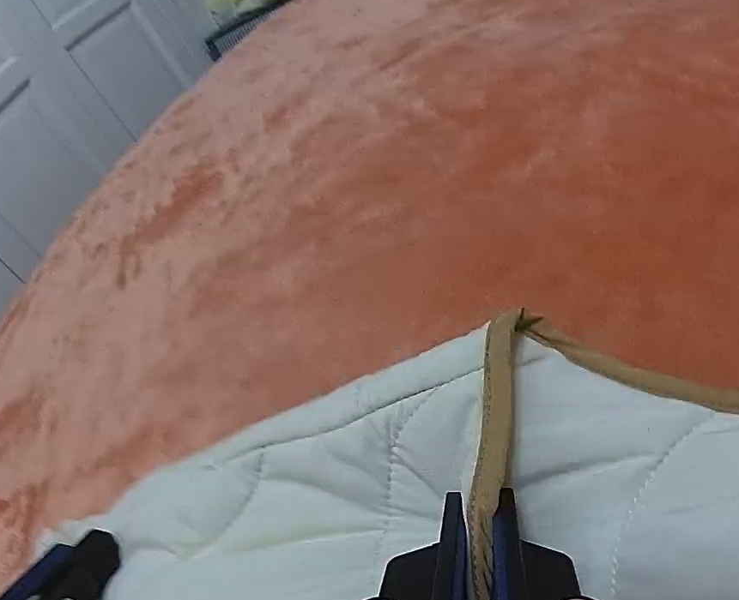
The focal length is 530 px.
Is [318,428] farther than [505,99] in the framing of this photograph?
No

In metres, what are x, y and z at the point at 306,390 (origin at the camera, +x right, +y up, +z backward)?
(-0.021, -0.029, -0.171)

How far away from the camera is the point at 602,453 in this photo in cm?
10.5

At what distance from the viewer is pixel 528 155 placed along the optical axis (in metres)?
0.201

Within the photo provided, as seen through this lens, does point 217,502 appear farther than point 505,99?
No

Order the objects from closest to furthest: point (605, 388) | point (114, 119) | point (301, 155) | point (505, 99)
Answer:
point (605, 388) → point (505, 99) → point (301, 155) → point (114, 119)

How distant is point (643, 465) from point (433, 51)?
12.73 inches

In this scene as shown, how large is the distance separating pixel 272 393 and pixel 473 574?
10.1cm

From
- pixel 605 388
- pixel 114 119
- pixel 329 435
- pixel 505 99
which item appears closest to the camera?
pixel 605 388

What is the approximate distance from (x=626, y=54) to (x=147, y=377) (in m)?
0.280

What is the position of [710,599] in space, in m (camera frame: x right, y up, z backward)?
(0.061, -0.054, -0.071)

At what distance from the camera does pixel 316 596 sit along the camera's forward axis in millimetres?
114

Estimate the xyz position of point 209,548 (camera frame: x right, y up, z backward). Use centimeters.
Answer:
(-5.1, -7.0, -14.2)

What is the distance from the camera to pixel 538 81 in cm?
24.5

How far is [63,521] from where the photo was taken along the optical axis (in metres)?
0.197

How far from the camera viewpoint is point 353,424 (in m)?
0.139

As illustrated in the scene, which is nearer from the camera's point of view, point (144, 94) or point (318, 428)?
point (318, 428)

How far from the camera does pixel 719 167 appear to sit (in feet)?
0.493

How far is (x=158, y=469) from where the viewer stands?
0.182 metres

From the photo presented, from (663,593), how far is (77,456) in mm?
246

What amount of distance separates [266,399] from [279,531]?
54 millimetres

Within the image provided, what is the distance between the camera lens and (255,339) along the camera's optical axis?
20.4cm

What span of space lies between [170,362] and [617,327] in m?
0.184
